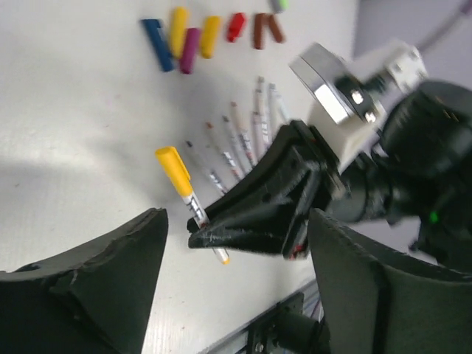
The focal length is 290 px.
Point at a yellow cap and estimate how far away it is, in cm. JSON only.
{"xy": [167, 156], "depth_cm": 18.3}
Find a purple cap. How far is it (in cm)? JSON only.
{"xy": [192, 37], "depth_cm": 25.6}
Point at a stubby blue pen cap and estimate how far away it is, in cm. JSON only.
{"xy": [153, 26], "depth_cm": 22.2}
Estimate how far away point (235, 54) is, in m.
0.33
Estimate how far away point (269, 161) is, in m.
0.22
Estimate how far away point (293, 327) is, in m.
0.46
